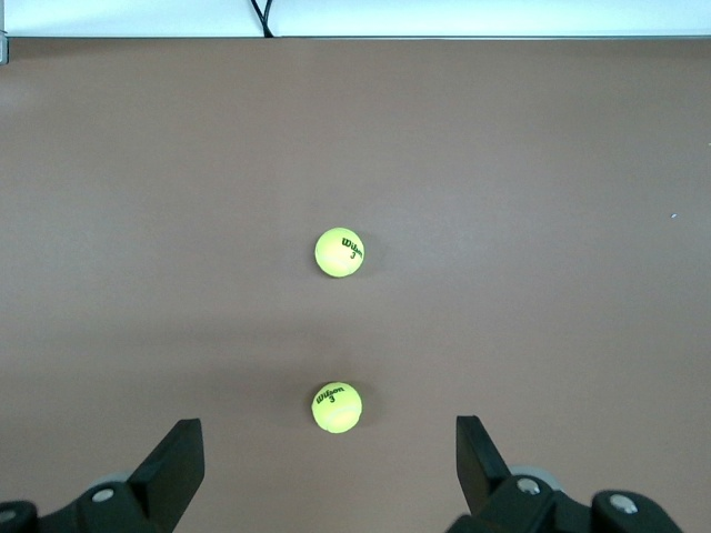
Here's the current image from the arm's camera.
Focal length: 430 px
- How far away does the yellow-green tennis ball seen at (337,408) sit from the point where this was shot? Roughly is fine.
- approximately 572 millimeters
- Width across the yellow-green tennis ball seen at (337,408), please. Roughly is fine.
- approximately 66 millimeters
